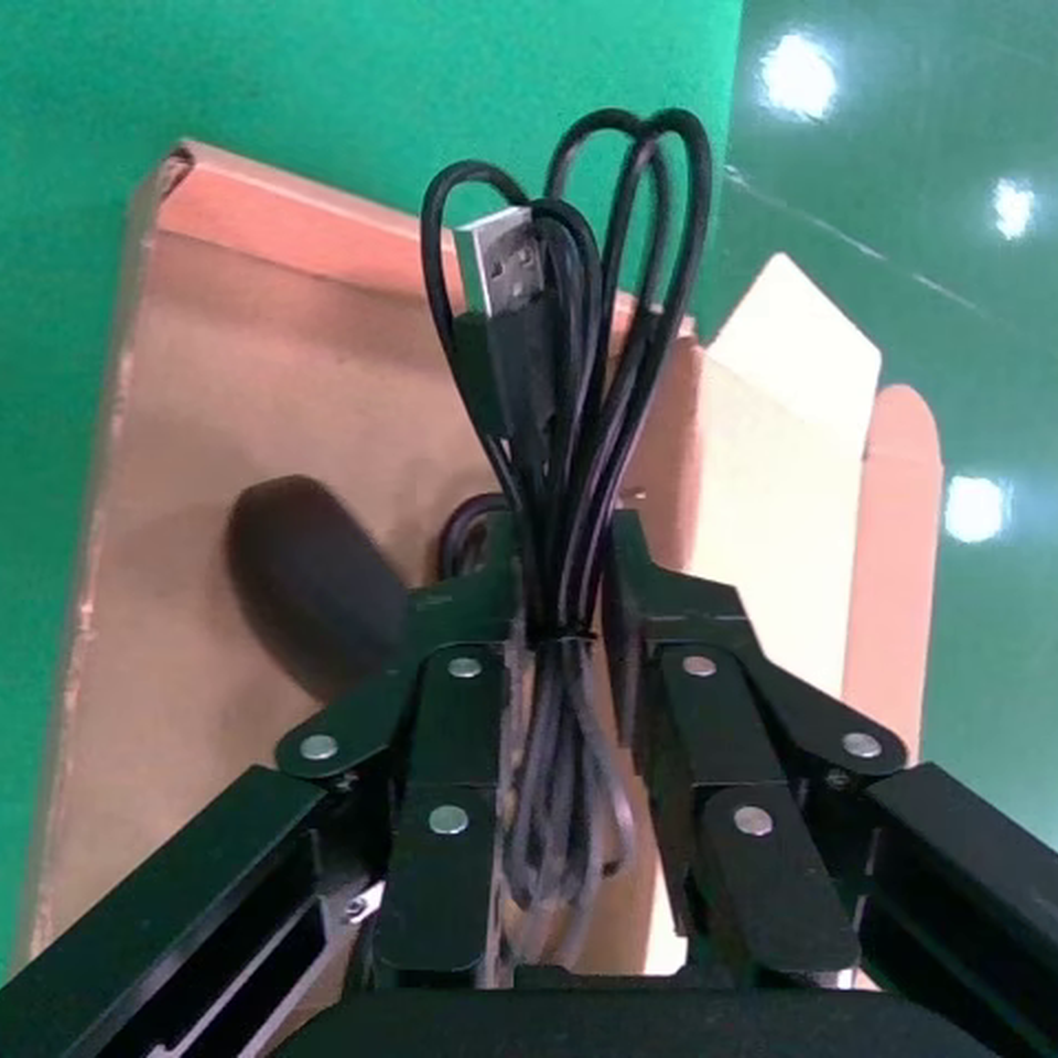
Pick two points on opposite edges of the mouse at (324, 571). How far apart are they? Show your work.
Physical size ≈ 4.3 cm
Opposite edges: (254, 627), (369, 537)
Size in the image = √((369 − 254)² + (627 − 537)²) = 146 px
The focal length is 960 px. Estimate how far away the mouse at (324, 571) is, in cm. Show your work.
Depth = focal length × physical size / size in the image = 960 × 4.3 / 146 = 28.3 cm
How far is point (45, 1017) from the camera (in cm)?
7.1
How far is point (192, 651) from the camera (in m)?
0.277
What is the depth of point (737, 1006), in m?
0.066
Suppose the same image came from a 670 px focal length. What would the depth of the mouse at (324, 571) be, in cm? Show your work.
Depth = focal length × physical size / size in the image = 670 × 4.3 / 146 = 19.7 cm
